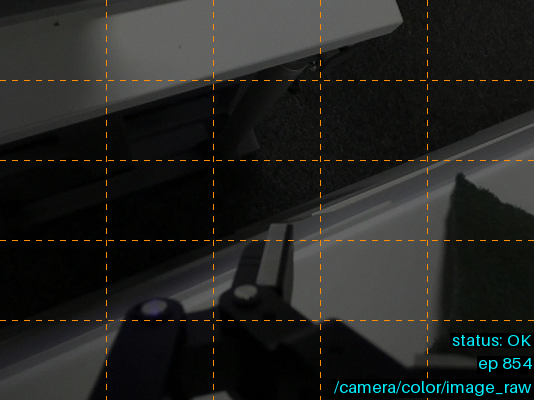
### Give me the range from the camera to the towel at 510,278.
0.228 m

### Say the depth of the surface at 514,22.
1.354 m

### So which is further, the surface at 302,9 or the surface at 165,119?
the surface at 165,119

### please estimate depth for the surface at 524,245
0.244 m

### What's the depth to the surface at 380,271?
0.246 m

